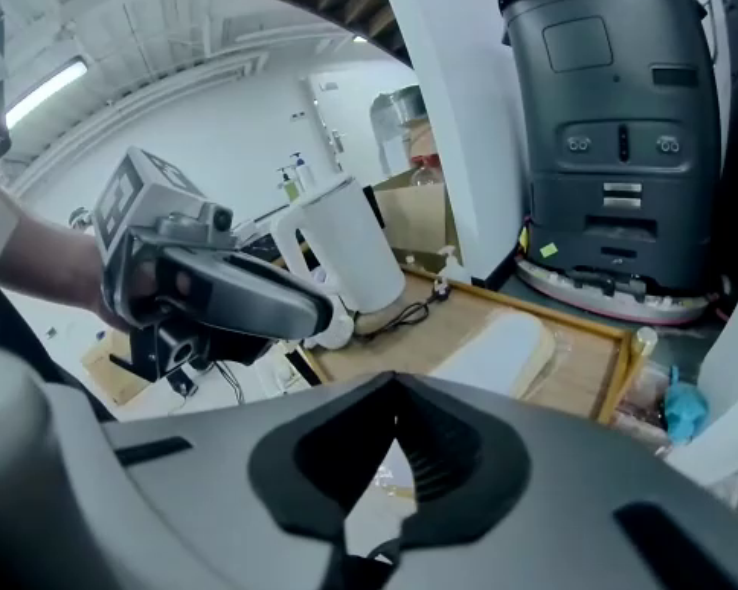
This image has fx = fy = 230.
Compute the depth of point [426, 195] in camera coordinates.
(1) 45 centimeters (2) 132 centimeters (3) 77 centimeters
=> 3
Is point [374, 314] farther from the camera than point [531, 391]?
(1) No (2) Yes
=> 2
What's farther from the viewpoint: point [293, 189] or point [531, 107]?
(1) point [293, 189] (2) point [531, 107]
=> 1
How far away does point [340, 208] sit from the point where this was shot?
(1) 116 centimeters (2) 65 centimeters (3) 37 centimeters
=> 3
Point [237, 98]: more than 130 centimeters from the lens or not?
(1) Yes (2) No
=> 1
